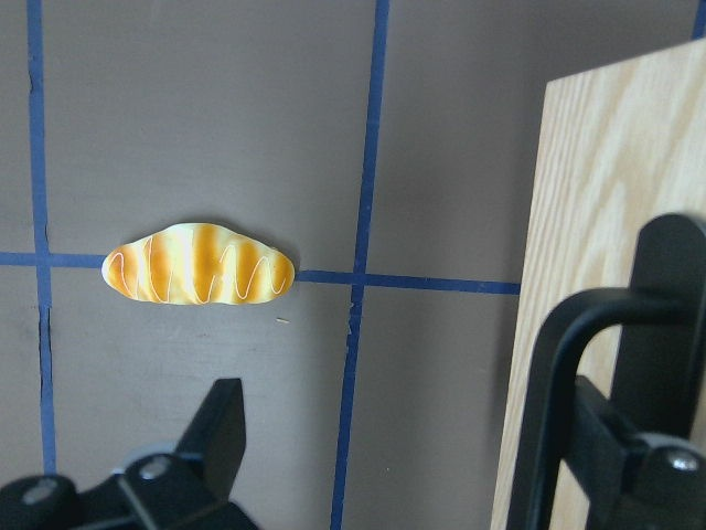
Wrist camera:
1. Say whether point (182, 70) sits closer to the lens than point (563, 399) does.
no
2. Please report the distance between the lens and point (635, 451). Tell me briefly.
The range from the camera to point (635, 451) is 10.7 cm.
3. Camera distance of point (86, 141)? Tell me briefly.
Point (86, 141) has a depth from the camera of 36.3 cm.
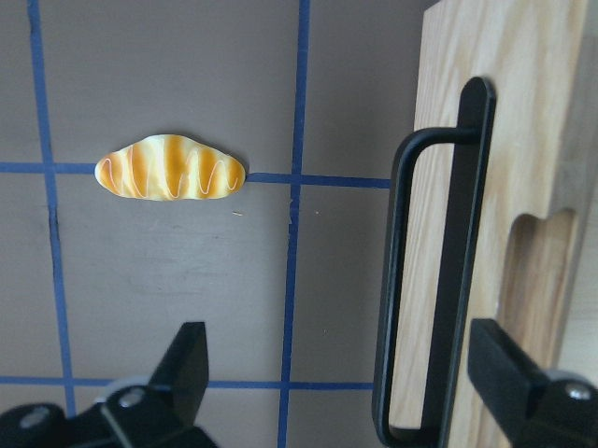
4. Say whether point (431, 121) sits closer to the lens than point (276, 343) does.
yes
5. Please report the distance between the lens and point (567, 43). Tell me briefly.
The range from the camera to point (567, 43) is 17.1 cm.
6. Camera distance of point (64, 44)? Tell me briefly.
Point (64, 44) has a depth from the camera of 38.4 cm.
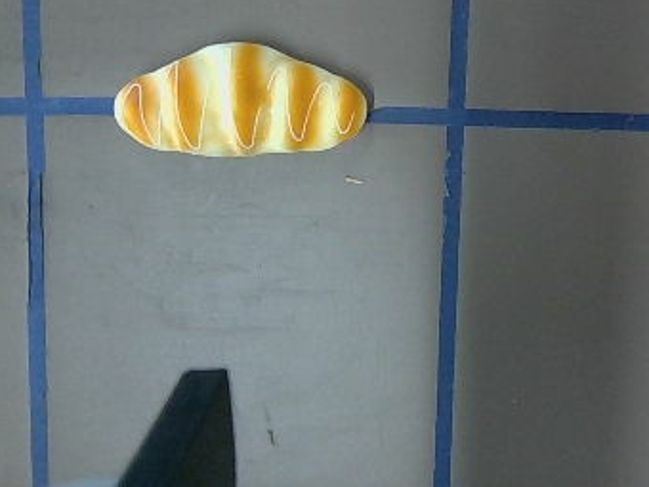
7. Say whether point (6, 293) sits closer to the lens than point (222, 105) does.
no
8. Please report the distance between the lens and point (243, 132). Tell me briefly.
The range from the camera to point (243, 132) is 46.5 cm.
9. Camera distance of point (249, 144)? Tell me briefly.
Point (249, 144) has a depth from the camera of 46.8 cm.
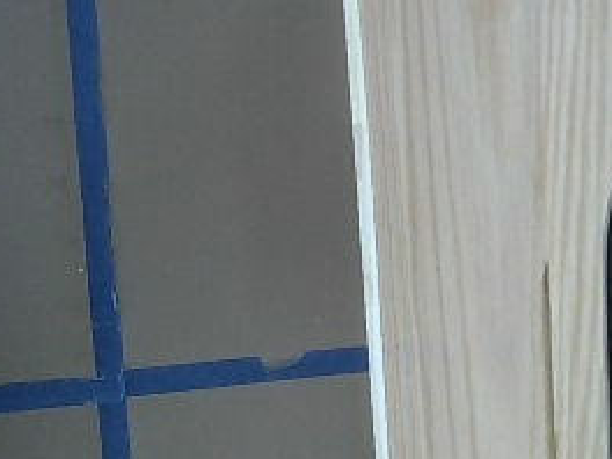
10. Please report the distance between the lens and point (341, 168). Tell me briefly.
The range from the camera to point (341, 168) is 38.8 cm.
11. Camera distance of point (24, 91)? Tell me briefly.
Point (24, 91) has a depth from the camera of 36.1 cm.
